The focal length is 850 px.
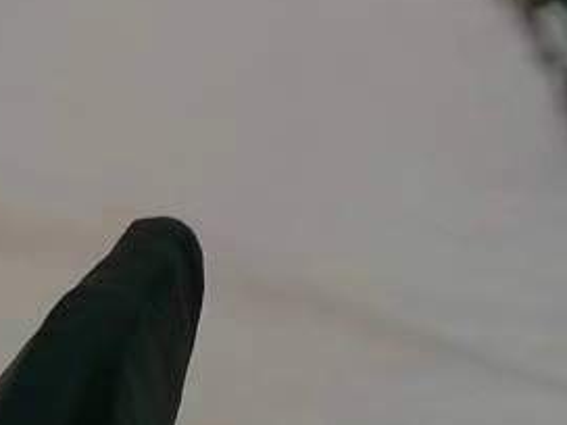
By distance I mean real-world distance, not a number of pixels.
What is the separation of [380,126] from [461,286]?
8.0 centimetres

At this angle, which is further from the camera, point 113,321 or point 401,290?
point 401,290

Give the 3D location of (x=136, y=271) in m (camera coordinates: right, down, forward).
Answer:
(-0.015, 0.006, 0.094)

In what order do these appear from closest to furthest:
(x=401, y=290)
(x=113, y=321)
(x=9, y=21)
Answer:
(x=113, y=321), (x=401, y=290), (x=9, y=21)

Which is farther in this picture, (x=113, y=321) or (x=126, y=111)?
(x=126, y=111)

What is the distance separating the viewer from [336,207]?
0.983 feet

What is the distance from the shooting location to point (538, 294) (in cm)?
28.5

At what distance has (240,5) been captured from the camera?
0.379 m

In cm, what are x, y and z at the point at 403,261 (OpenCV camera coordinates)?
(4.0, 1.6, 28.7)

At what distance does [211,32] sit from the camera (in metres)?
0.361

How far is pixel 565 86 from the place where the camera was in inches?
14.64

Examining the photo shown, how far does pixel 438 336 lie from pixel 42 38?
0.191 meters

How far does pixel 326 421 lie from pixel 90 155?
123 mm

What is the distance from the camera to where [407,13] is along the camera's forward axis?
0.396 meters

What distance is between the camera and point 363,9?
0.393 m

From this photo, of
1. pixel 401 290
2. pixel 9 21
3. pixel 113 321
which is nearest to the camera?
pixel 113 321

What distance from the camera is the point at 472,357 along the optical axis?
264mm

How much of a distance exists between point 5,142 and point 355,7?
0.174 metres

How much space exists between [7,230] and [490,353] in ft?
0.501

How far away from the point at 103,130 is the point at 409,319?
0.126m

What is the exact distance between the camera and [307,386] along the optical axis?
9.79 inches

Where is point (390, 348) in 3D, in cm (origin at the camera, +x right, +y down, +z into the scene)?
(3.3, 4.1, 26.2)
